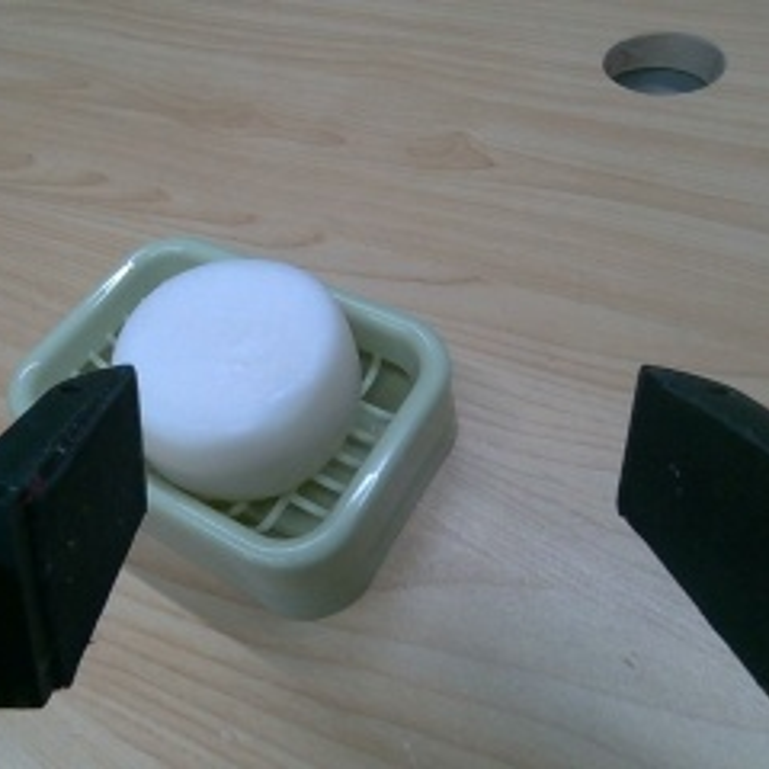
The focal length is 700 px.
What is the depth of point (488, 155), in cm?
29.0
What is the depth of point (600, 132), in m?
0.288
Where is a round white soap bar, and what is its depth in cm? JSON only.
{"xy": [235, 338], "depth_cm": 18.0}
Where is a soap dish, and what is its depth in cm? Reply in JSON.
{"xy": [296, 546], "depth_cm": 16.7}
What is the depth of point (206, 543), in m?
0.177
